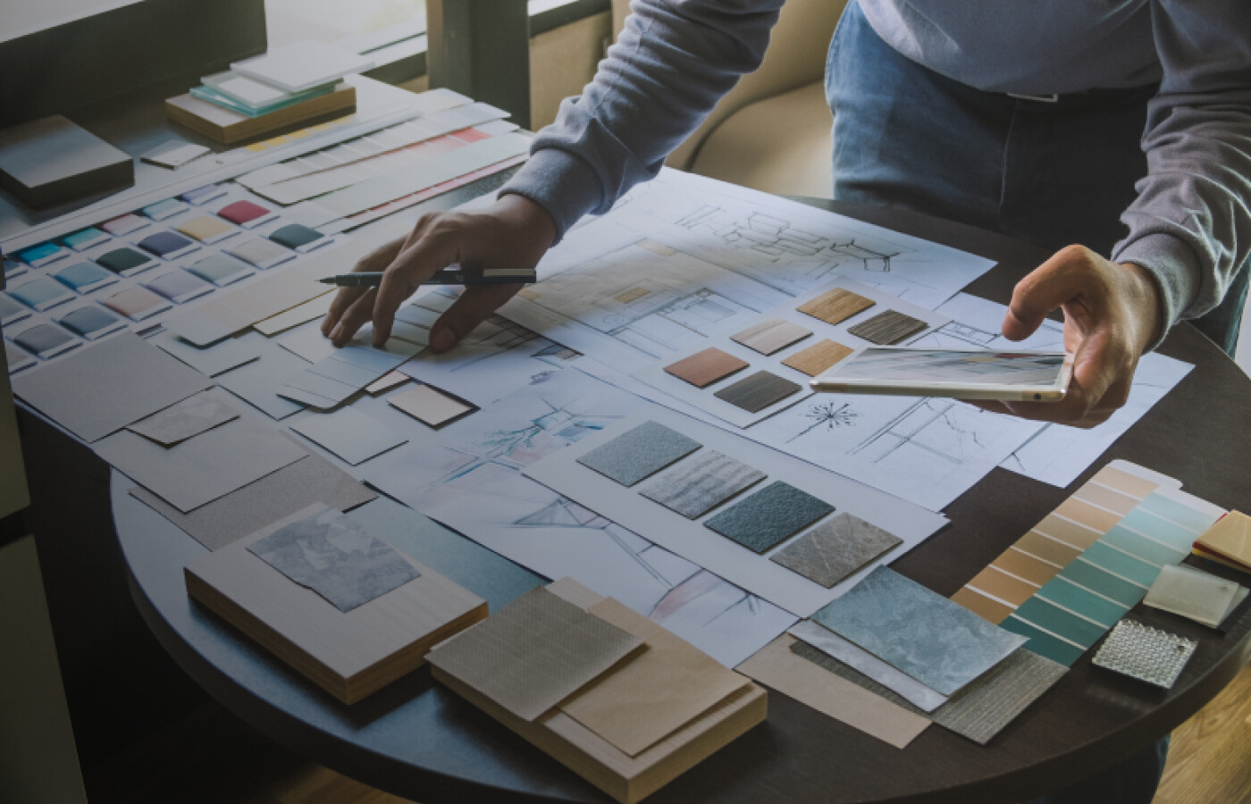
The estimated length of the light wood sample at (331, 629) is 19.2 cm.
In camera coordinates, the white tablet has a depth of 130.4 cm.
Measured point to point, the light wood sample at (331, 629) and the white tablet at (951, 374) are 47.5 cm apart.
In real life, the white tablet is about 18.3 cm long.
